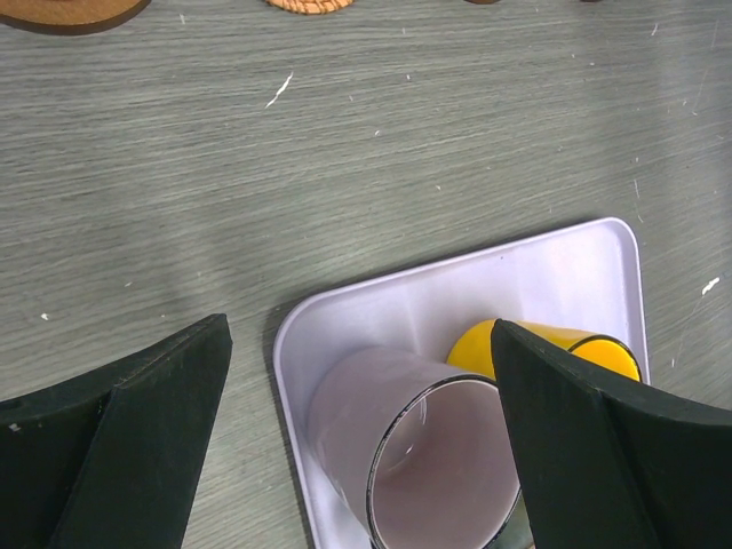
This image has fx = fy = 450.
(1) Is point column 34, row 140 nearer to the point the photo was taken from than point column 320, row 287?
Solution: Yes
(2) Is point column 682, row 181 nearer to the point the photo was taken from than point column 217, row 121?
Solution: No
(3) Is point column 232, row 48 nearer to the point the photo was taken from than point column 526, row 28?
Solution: Yes
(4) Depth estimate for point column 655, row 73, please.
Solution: Roughly 38.3 centimetres
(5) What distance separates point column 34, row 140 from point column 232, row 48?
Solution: Roughly 10.2 centimetres
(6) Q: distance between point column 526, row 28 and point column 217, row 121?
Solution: Roughly 23.1 centimetres
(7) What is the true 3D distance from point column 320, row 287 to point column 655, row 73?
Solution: Roughly 35.4 centimetres
